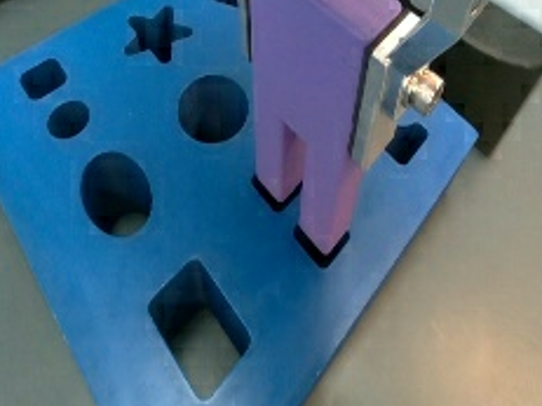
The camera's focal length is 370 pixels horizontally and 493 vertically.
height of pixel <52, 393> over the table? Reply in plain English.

Its height is 0.0 cm.

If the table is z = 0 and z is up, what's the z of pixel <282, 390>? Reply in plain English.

Its height is 4.8 cm.

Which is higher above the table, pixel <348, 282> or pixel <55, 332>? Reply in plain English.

Pixel <348, 282> is higher.

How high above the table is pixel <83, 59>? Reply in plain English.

Its height is 4.9 cm.

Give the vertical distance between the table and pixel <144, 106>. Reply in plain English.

It's 4.9 cm up.

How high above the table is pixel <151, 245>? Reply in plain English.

It's 4.8 cm up.

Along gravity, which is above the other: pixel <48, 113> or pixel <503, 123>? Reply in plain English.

Pixel <48, 113> is higher.

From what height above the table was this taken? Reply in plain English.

It's 21.4 cm up.

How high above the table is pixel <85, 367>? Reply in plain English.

It's 4.9 cm up.

